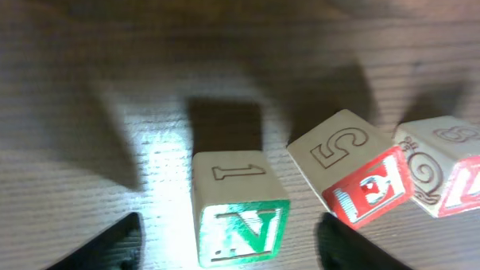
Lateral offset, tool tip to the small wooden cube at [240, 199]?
right 5 mm
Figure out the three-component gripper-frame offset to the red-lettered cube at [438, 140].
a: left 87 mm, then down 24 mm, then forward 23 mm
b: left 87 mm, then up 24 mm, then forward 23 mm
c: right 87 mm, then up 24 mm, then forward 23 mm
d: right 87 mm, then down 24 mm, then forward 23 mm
c
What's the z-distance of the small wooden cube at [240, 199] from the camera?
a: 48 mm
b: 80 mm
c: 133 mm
b
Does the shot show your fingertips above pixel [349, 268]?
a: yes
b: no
a
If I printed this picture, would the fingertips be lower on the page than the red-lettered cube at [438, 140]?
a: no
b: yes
b
